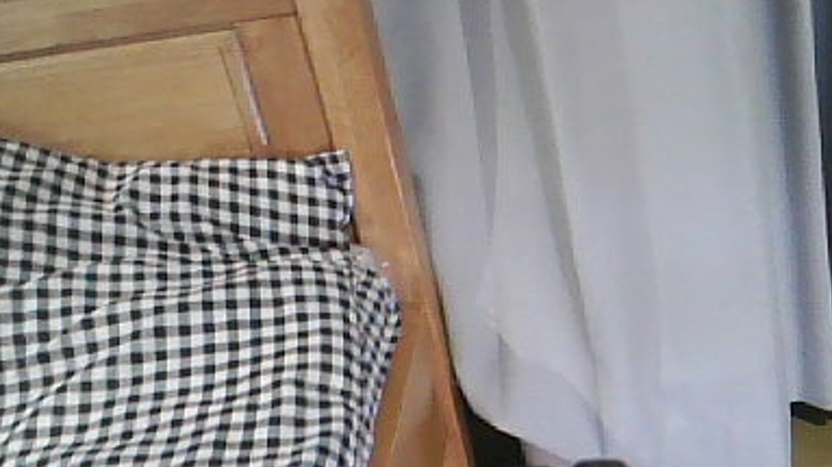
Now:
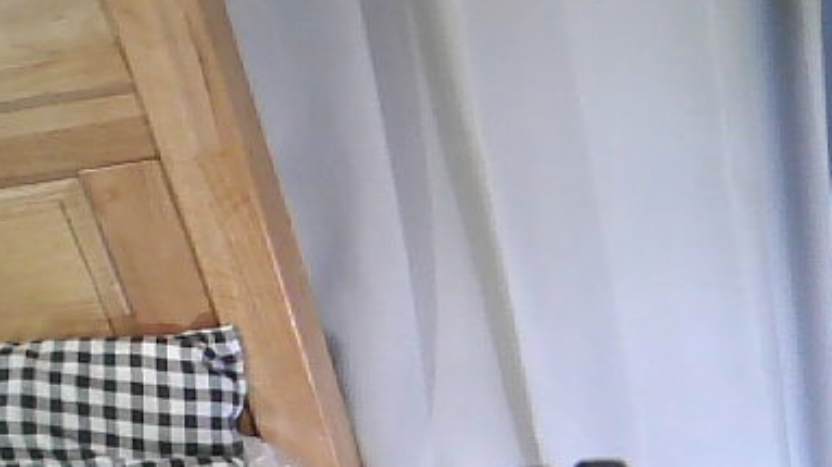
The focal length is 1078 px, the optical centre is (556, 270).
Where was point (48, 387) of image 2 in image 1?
[208, 190]
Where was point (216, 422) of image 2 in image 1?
[331, 223]
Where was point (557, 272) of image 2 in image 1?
[593, 120]
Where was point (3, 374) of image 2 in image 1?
[174, 180]
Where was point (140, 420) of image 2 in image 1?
[275, 218]
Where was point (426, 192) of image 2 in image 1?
[491, 58]
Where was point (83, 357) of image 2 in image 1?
[233, 170]
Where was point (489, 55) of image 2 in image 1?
out of view
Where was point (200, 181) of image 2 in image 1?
[326, 31]
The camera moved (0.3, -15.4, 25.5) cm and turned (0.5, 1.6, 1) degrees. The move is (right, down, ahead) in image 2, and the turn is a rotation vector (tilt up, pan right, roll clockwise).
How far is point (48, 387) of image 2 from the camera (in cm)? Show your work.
Match in image 1: (208, 190)
Lens distortion: small
With the camera's turn undone = (208, 190) rotated by (-0.5, -1.6, -1) degrees = (173, 205)
Disparity in y = 205 - 387 = -182 px
Pixels from centre = 205 - 270 = -65 px
Depth = (focal length * move down - pixels from centre * move ahead) / disparity = (1078 * (-15.4) - (-65) * 25.5) / (-182) = (-16601.2 - (-1657.5)) / (-182) = -14943.7 / (-182) = 82.1 cm
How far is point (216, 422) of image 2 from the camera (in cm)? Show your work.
Match in image 1: (331, 223)
Lens distortion: small
With the camera's turn undone = (331, 223) rotated by (-0.5, -1.6, -1) degrees = (299, 236)
Disparity in y = 236 - 422 = -186 px
Pixels from centre = 236 - 270 = -34 px
Depth = (focal length * move down - pixels from centre * move ahead) / disparity = (1078 * (-15.4) - (-34) * 25.5) / (-186) = (-16601.2 - (-867)) / (-186) = -15734.2 / (-186) = 84.6 cm
